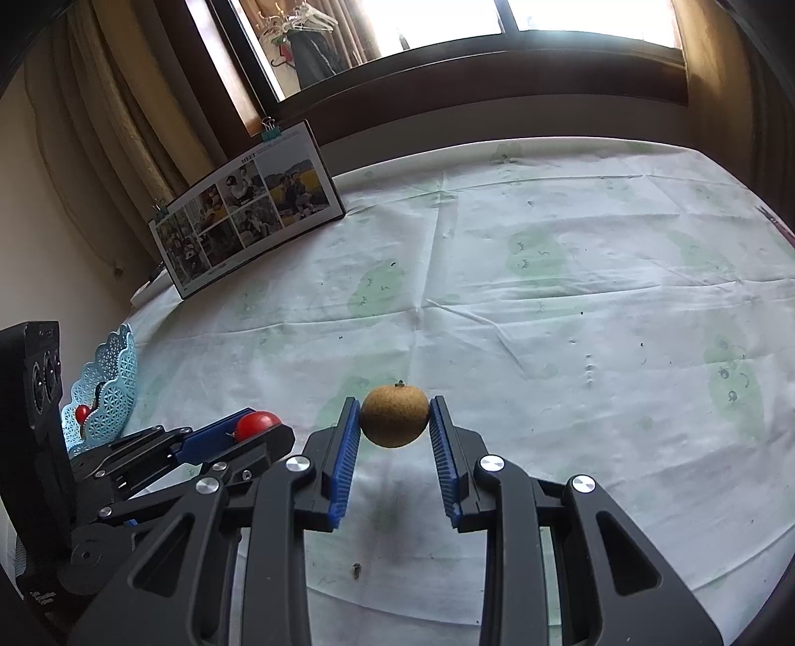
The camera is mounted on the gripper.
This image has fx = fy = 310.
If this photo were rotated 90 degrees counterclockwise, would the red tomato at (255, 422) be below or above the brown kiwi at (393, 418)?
below
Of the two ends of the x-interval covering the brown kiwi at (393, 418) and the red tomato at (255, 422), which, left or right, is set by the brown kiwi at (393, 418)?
right
